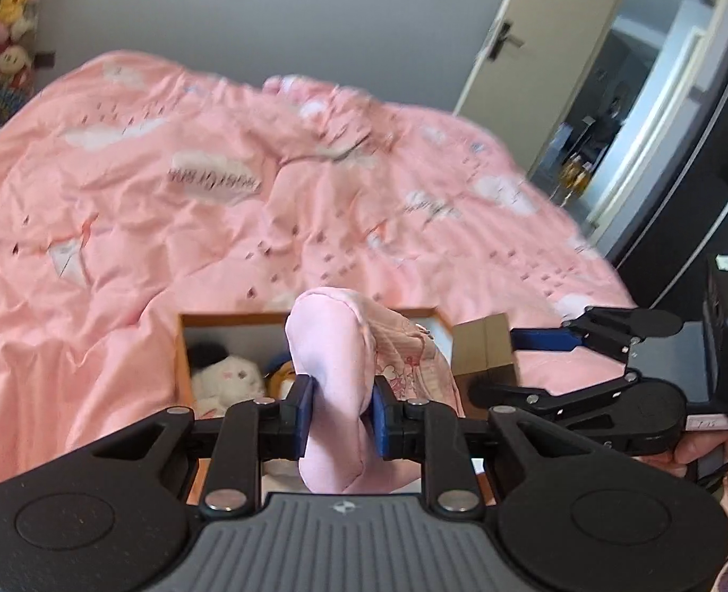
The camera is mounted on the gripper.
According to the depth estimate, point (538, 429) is 8.6 cm from the camera.
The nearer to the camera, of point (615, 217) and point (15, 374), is point (15, 374).
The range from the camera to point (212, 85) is 94.8 cm.
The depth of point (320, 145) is 79.5 cm.
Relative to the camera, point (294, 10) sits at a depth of 151.8 cm.
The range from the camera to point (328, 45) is 168.9 cm.
